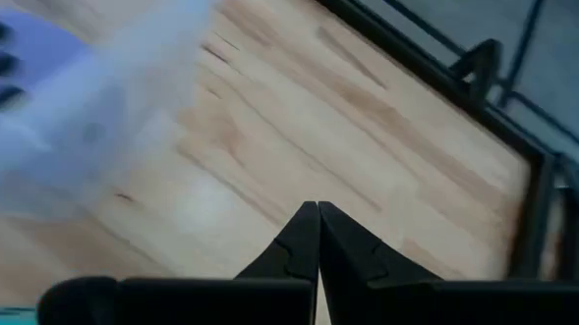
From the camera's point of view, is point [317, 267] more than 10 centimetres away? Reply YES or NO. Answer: NO.
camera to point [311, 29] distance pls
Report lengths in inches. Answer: About 14.1 inches.
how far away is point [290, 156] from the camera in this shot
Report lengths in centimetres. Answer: The depth is 29.5 centimetres.
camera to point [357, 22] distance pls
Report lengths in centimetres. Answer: Approximately 37.3 centimetres.
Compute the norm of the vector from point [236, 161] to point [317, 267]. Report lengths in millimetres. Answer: 221 millimetres
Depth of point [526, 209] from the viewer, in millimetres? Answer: Estimated at 355 millimetres.
